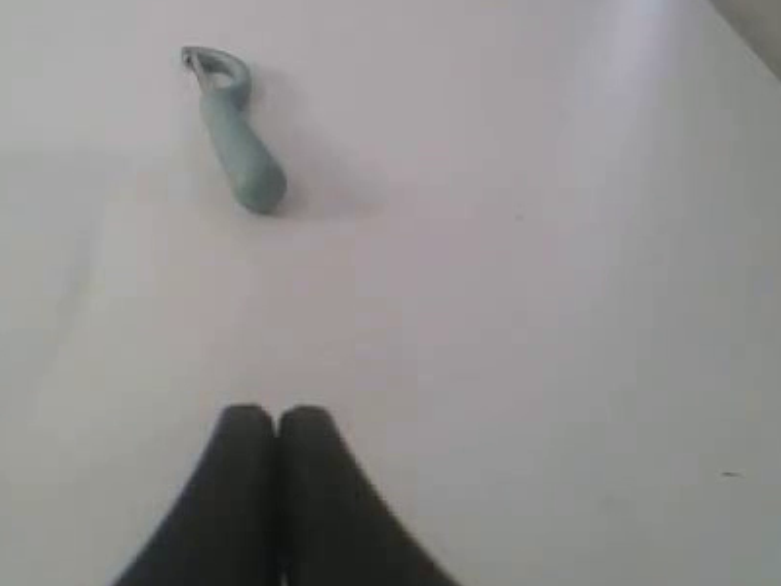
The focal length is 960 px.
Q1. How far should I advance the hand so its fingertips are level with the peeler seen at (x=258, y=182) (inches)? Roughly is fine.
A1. 12 in

